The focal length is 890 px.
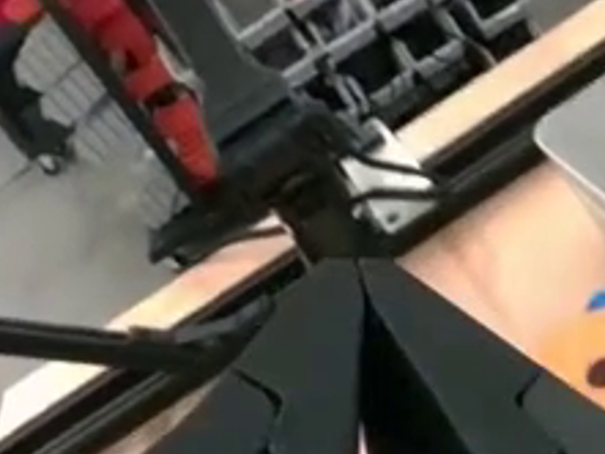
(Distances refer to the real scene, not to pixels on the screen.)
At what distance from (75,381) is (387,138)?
13.33 inches

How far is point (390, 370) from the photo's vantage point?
0.09 m

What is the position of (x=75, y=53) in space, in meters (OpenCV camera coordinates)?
(-0.672, -0.514, 2.559)

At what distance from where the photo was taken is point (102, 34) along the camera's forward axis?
8.309ft

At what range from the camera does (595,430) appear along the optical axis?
0.07 meters

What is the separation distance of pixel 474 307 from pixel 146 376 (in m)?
0.26

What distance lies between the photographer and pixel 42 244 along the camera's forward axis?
12.238ft

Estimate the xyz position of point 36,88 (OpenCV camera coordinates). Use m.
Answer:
(-0.799, -0.417, 2.609)

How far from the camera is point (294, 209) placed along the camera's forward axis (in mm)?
653

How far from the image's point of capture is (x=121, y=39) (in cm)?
254.5

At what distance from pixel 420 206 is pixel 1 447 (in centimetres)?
38.3

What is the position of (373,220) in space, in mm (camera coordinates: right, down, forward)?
(52, -6, 666)

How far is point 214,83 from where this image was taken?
1.972 ft

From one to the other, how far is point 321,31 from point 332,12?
0.184 feet

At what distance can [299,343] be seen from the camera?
0.266 feet

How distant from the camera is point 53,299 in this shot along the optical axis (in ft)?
10.53

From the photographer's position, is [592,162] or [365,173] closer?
[592,162]

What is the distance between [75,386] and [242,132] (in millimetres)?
278
